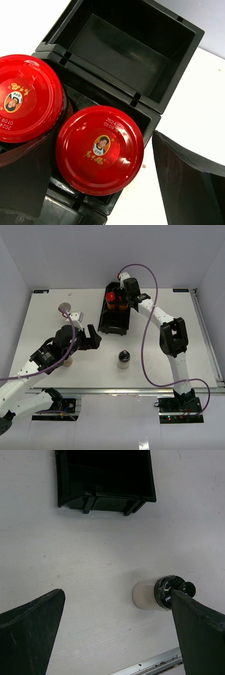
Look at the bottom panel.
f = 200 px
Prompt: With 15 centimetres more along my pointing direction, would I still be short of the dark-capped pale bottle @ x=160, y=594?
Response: no

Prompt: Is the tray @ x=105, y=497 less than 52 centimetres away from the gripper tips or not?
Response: yes

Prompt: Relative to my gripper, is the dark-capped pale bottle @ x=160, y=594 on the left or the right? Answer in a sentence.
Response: To grasp the dark-capped pale bottle @ x=160, y=594, the jaws have to slide right.

